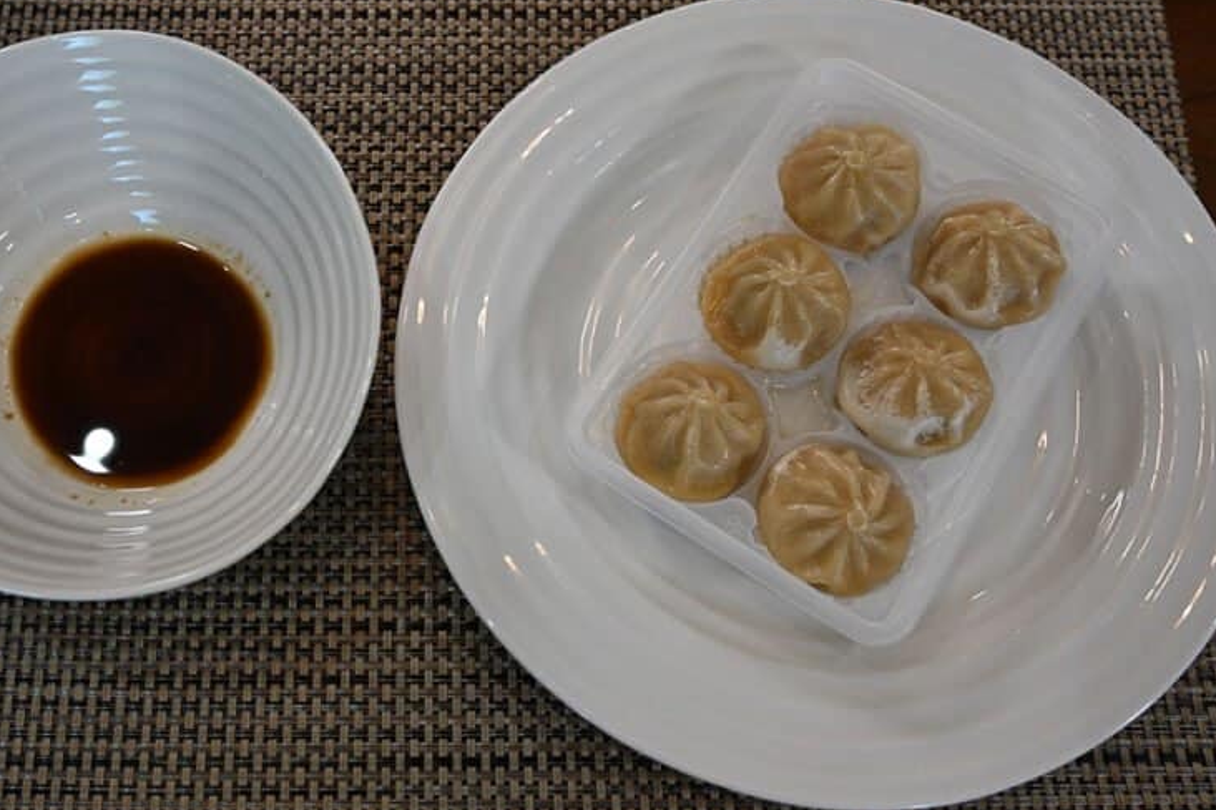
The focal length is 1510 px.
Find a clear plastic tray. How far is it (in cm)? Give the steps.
Pixel: (874, 299)
Edges: (741, 570), (965, 125)
Size in the image = √((965 - 741)² + (570 - 125)²) = 498 px
Actual size ≈ 15.4 cm
Distance = focal length · actual size / size in the image = 1510 · 15.4 / 498 = 46.7 cm
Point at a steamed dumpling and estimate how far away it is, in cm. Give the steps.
Pixel: (834, 518)
Edges: (768, 472), (901, 565)
Size in the image = √((901 - 768)² + (565 - 472)²) = 162 px
Actual size ≈ 4.7 cm
Distance = focal length · actual size / size in the image = 1510 · 4.7 / 162 = 43.8 cm
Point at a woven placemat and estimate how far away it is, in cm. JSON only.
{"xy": [357, 578], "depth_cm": 46.9}
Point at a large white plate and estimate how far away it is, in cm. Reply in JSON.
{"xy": [690, 618], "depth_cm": 45.6}
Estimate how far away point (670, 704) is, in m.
0.438
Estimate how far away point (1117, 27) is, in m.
0.539
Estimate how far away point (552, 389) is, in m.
0.479
